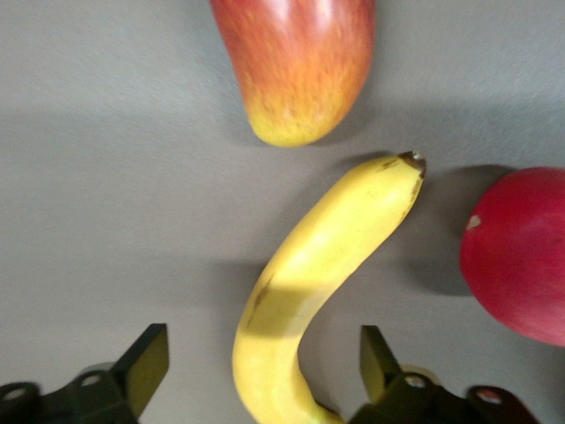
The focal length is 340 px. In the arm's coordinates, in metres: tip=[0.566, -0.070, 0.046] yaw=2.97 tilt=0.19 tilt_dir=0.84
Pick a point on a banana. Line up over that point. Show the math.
Banana: at (367, 203)
Spot straight below the gripper: (268, 326)
Error right in the image ~ 0.048 m
Error up in the image ~ 0.066 m
Image right, in the arm's axes = (cos(yaw), sin(yaw)) = (cos(2.97), sin(2.97)) = (-0.985, 0.171)
Image up, in the arm's axes = (-sin(yaw), cos(yaw)) = (-0.171, -0.985)
Move = error right * image right + error up * image up = 0.048 * (-0.985, 0.171) + 0.066 * (-0.171, -0.985) = (-0.059, -0.057) m
Target = tip + move = (0.566, -0.070) + (-0.059, -0.057) = (0.507, -0.127) m
Distance to move = sqrt((-0.059)**2 + (-0.057)**2) = 0.082 m
Lined up already (within 0.02 m)? 0.082 >= 0.02, so no
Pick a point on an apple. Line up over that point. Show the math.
Apple: at (301, 53)
Spot straight below the gripper: (268, 326)
Error right in the image ~ 0.020 m
Error up in the image ~ 0.127 m
Image right, in the arm's axes = (cos(yaw), sin(yaw)) = (cos(2.97), sin(2.97)) = (-0.985, 0.171)
Image up, in the arm's axes = (-sin(yaw), cos(yaw)) = (-0.171, -0.985)
Move = error right * image right + error up * image up = 0.020 * (-0.985, 0.171) + 0.127 * (-0.171, -0.985) = (-0.041, -0.122) m
Target = tip + move = (0.566, -0.070) + (-0.041, -0.122) = (0.525, -0.192) m
Distance to move = sqrt((-0.041)**2 + (-0.122)**2) = 0.129 m
Lined up already (within 0.02 m)? 0.129 >= 0.02, so no
